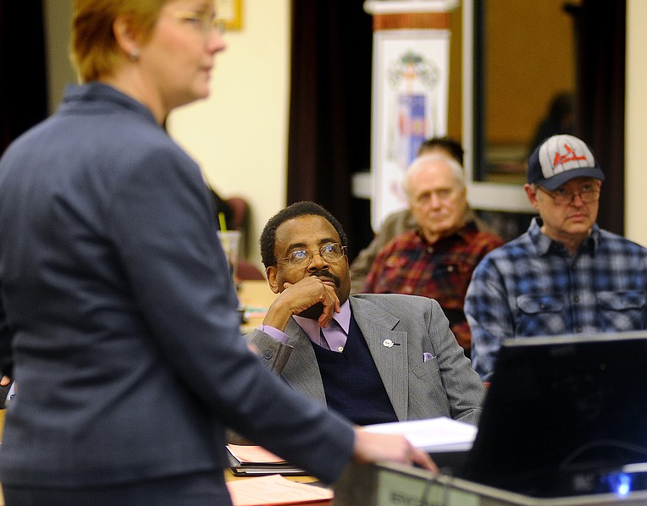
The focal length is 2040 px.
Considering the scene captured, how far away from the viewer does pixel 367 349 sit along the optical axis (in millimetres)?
4602

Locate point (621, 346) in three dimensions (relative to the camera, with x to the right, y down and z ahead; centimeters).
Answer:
(41, 13, 278)

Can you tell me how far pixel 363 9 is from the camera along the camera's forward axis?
13.1m

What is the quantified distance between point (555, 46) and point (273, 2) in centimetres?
281

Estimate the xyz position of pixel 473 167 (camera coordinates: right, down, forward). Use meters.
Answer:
(0.88, -0.50, 11.88)

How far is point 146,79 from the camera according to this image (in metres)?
2.54

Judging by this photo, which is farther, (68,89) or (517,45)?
(517,45)

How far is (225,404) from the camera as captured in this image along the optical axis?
94.2 inches

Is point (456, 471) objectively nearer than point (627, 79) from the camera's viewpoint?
Yes

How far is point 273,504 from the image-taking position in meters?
3.39

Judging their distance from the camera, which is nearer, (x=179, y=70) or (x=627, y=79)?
(x=179, y=70)

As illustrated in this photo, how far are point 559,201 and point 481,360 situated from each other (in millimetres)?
640

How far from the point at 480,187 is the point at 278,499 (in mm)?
8200

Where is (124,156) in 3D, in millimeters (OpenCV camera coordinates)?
(-232, -113, 2368)

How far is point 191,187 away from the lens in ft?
7.93

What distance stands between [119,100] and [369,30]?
1080 centimetres

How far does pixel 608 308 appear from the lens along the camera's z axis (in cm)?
640

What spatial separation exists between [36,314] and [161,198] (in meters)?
0.21

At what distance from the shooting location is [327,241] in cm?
478

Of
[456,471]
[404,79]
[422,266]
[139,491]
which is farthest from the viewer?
[404,79]

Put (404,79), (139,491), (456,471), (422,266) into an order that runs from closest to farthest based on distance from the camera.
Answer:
(139,491), (456,471), (422,266), (404,79)

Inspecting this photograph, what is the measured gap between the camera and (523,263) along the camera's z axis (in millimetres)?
6490

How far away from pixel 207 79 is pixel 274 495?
110 centimetres
